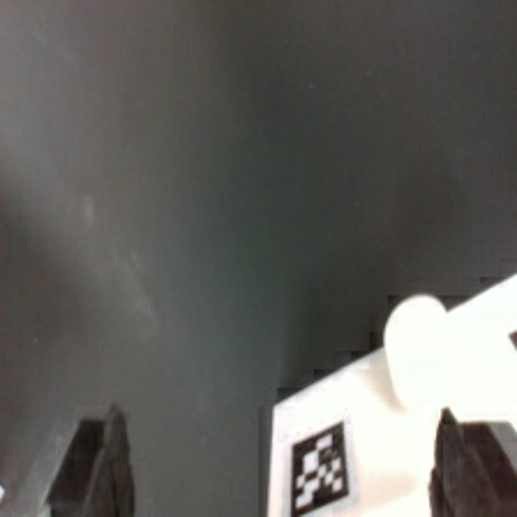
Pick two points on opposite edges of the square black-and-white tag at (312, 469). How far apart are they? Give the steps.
Physical span ≈ 2.0 cm
Edge pixels: (291, 469), (347, 469)
Span in pixels = 347 - 291 = 56 px
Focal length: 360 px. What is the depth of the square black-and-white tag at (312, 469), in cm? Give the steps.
Depth = focal length · physical span / span in pixels = 360 · 2.0 / 56 = 12.9 cm
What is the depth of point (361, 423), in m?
0.13
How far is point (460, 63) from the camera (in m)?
0.12
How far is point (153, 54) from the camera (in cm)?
12.3
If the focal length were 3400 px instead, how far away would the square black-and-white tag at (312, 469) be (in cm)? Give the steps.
Depth = focal length · physical span / span in pixels = 3400 · 2.0 / 56 = 121.4 cm
